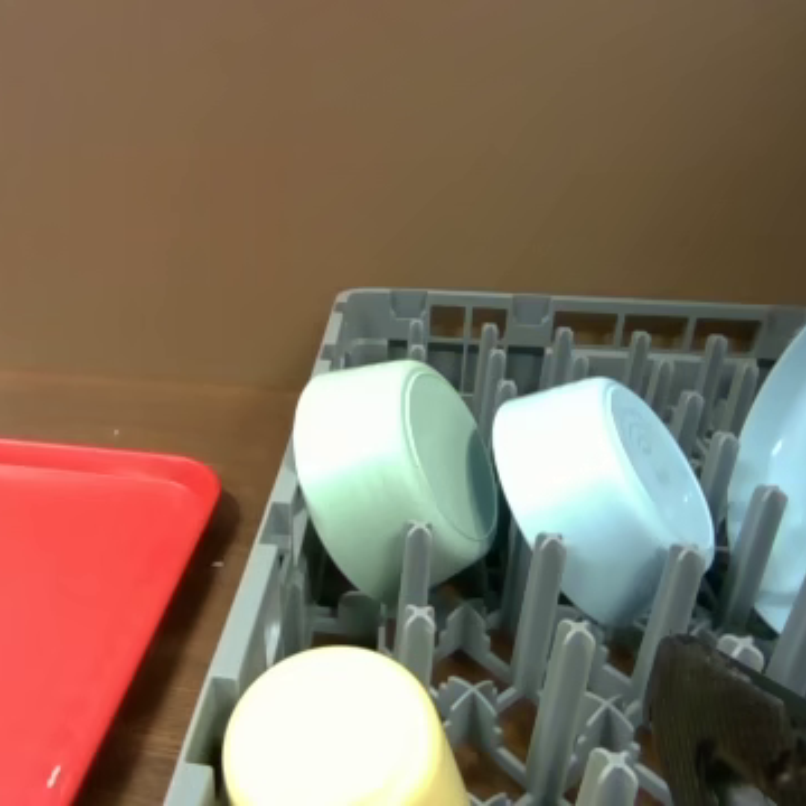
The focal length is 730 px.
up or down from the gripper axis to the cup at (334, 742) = down
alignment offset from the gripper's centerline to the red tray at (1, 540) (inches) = left 7.3, then down 7.4
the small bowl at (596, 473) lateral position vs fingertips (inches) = right 4.7
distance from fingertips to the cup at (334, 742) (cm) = 10.3
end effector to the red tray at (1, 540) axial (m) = 0.290
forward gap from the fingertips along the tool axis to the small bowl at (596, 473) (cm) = 19.0
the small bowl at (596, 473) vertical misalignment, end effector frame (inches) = down 3.2
